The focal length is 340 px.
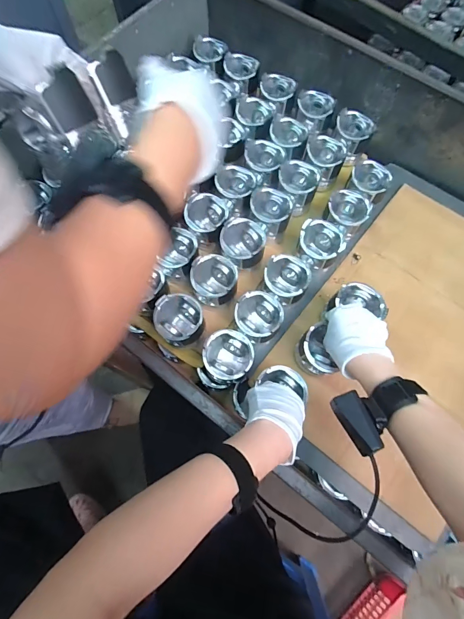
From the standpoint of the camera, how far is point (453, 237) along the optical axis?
0.707 metres

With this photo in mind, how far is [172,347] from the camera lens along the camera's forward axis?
63.3 centimetres

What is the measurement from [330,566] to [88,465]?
2.393ft

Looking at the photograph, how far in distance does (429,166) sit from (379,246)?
23.4 cm

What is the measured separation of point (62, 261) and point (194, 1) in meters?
0.873

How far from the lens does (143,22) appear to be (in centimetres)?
70.4

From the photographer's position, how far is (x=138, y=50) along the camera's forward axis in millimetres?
720

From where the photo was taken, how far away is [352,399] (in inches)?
16.10

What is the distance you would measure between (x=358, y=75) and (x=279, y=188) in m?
0.283

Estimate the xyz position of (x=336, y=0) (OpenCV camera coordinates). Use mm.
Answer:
(240, -707, 787)

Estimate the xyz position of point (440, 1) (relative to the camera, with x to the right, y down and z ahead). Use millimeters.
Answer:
(700, -1036, 1159)

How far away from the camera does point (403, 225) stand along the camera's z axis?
2.328 ft

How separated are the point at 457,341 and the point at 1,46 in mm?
759

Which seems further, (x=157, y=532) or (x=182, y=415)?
(x=182, y=415)

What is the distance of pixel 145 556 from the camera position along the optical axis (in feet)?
0.883

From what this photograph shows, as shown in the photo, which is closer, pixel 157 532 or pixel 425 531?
pixel 157 532

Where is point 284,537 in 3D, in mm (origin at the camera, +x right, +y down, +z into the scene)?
(147, 630, 954)

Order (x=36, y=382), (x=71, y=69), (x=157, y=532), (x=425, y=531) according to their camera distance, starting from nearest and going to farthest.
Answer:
(x=36, y=382) < (x=157, y=532) < (x=71, y=69) < (x=425, y=531)

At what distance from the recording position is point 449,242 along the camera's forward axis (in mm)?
700

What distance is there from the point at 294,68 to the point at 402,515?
918mm

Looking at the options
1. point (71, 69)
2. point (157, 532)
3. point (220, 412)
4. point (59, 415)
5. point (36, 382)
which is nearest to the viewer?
point (36, 382)

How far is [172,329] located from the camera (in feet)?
1.948

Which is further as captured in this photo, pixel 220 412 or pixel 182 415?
pixel 182 415
